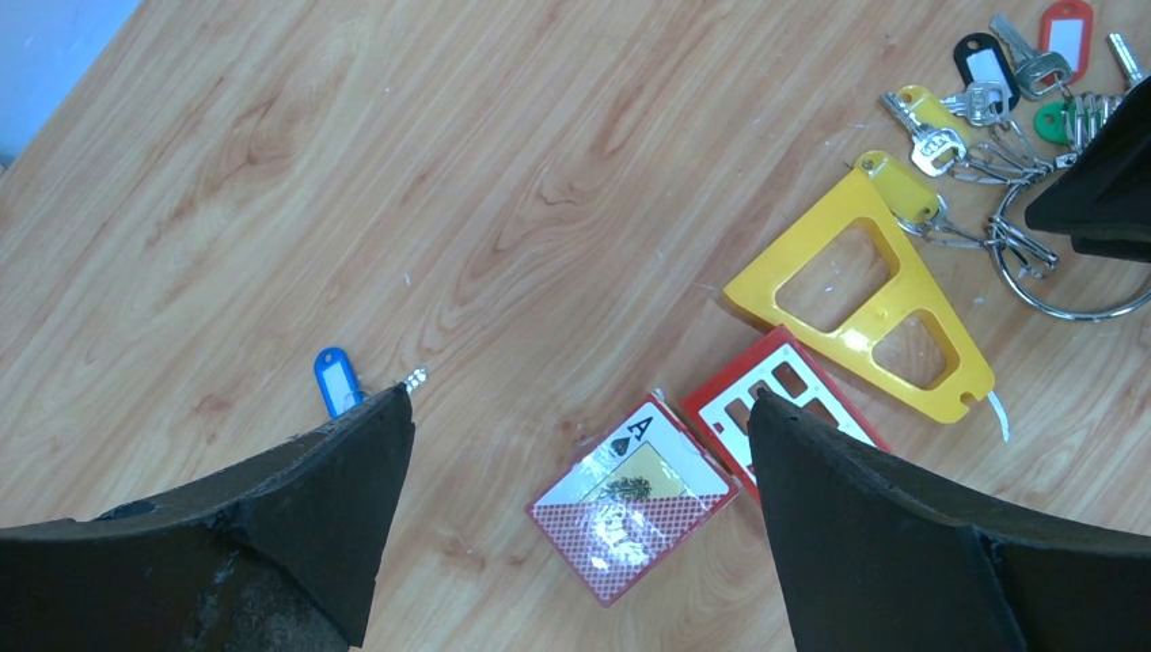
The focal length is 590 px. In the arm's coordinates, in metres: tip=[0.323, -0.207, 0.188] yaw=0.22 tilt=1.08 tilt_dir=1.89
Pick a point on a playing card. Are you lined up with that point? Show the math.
Playing card: pixel (630, 497)
Where the gripper would land if it went straight down: (639, 419)
Error right in the image ≈ -0.005 m
Error up in the image ≈ -0.039 m
Image right, in the arm's axes = (cos(yaw), sin(yaw)) = (cos(0.22), sin(0.22)) = (0.976, 0.218)
Image up, in the arm's axes = (-sin(yaw), cos(yaw)) = (-0.218, 0.976)
Move = error right · image right + error up · image up = -0.005 · (0.976, 0.218) + (-0.039) · (-0.218, 0.976) = (0.004, -0.039) m
Goal = tip + move = (0.323, -0.207) + (0.004, -0.039) = (0.327, -0.246) m
Length of the move = √(0.004² + (-0.039)²) = 0.039 m
Lined up (within 0.02 m)? 0.039 ≥ 0.02, so no
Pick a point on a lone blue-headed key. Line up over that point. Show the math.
Lone blue-headed key: pixel (335, 381)
Where the gripper would land if it went straight down: (639, 419)
Error right in the image ≈ -0.178 m
Error up in the image ≈ 0.021 m
Image right, in the arm's axes = (cos(yaw), sin(yaw)) = (cos(0.22), sin(0.22)) = (0.976, 0.218)
Image up, in the arm's axes = (-sin(yaw), cos(yaw)) = (-0.218, 0.976)
Move = error right · image right + error up · image up = -0.178 · (0.976, 0.218) + 0.021 · (-0.218, 0.976) = (-0.178, -0.018) m
Goal = tip + move = (0.323, -0.207) + (-0.178, -0.018) = (0.145, -0.225) m
Length of the move = √((-0.178)² + (-0.018)²) = 0.179 m
Lined up to begin with (within 0.02 m)? 0.179 ≥ 0.02, so no
